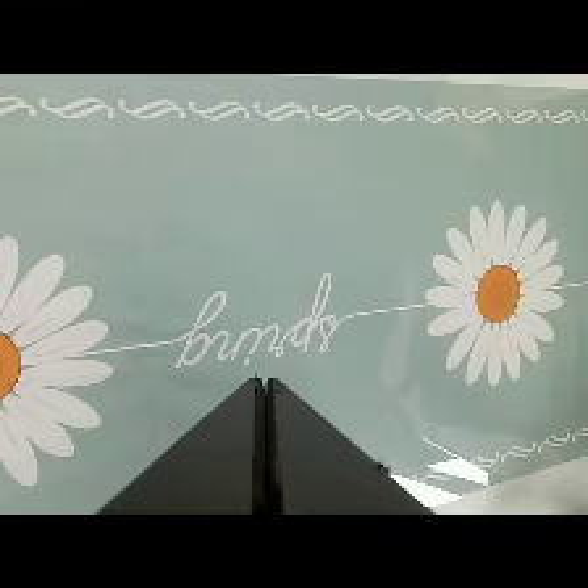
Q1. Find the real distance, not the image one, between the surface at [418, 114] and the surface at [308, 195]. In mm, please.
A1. Roughly 89mm.

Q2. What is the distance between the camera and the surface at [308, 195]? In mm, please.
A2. I'd estimate 352mm.

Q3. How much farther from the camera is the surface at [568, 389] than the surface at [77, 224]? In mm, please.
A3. The surface at [568, 389] sits 169mm further back.

